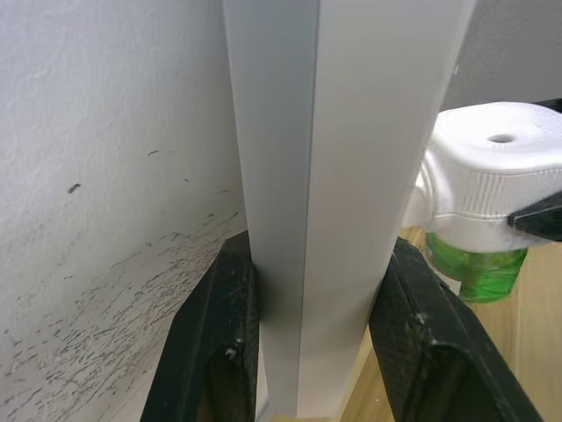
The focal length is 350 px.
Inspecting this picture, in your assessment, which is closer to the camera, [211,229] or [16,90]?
[16,90]

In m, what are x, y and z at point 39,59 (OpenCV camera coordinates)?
(-0.044, -0.027, 0.062)

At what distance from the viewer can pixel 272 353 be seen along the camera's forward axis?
0.304 feet

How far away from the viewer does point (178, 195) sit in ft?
0.339

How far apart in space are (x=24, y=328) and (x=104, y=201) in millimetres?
40

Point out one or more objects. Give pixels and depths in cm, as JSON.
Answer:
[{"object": "heater", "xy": [493, 177], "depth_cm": 9.4}]

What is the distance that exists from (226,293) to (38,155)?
0.047 m

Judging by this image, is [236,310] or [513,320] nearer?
[236,310]

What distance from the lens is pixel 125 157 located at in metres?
0.084

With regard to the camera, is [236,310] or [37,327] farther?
[37,327]

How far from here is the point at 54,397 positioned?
110mm

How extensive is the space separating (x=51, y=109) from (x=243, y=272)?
0.050m

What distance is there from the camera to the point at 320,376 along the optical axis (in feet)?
0.319

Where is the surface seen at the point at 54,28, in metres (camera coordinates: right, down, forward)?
(-0.041, -0.033, 0.062)

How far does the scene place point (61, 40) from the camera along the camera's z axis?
6.4 cm

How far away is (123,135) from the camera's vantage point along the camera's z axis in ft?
0.267

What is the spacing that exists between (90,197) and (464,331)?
0.084m

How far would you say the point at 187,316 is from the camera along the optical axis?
6.3 cm
